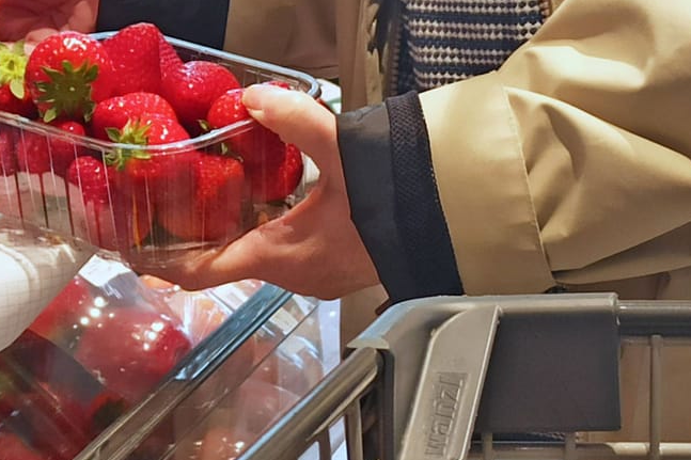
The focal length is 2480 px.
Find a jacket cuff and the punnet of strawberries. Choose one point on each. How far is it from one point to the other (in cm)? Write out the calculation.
Jacket cuff: pixel (398, 199), depth ~ 114.3 cm
Punnet of strawberries: pixel (125, 140), depth ~ 120.8 cm
Difference across the image ~ 13.1 cm
Depth difference = 120.8 - 114.3 = 6.5 cm
Distance = sqrt(difference across the image**2 + depth difference**2) = sqrt(13.1**2 + 6.5**2) = 14.6 cm
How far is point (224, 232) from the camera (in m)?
1.223
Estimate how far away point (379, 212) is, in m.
1.146
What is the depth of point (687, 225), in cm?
114.7
